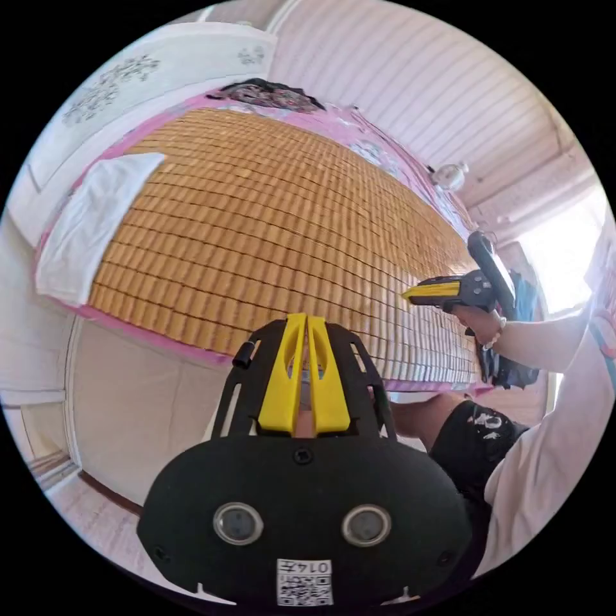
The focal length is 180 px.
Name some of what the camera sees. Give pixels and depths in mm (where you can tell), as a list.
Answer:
- bamboo mat (269,218): 365 mm
- small fan (449,174)
- dark patterned cloth (269,93)
- pink sheet (359,128)
- white folded cloth (96,218)

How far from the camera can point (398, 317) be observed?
440mm

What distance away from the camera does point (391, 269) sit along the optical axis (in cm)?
48.5

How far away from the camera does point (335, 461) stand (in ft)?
0.146

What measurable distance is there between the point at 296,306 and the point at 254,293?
0.264 feet

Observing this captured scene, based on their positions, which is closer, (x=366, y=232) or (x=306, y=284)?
(x=306, y=284)

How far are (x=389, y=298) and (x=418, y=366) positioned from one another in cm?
20.0

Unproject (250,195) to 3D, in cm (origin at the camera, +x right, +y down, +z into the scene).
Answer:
(-14.4, -28.3, 36.3)

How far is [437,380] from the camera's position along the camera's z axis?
0.451 metres

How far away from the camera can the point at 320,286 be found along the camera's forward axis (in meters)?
0.370

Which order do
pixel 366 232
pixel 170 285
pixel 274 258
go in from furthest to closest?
pixel 366 232 > pixel 274 258 > pixel 170 285

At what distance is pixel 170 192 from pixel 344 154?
0.738 meters

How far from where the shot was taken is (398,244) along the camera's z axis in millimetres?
544

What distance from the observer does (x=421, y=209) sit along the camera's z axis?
760 mm

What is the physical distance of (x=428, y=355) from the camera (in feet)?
1.494

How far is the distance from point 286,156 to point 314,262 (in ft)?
1.406

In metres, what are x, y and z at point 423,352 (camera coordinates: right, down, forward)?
(0.321, 0.109, 0.449)

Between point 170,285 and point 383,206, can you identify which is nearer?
point 170,285
